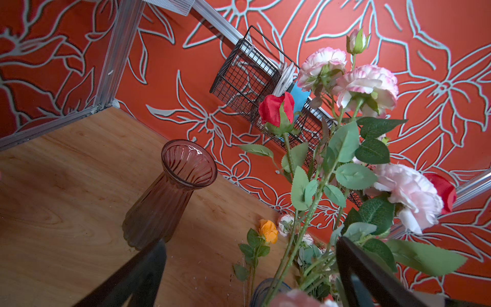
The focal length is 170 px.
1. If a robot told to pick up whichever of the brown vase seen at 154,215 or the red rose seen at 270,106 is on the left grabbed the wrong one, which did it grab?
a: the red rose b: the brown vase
a
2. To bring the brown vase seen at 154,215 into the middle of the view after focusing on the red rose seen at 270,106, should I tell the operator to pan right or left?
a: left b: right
a
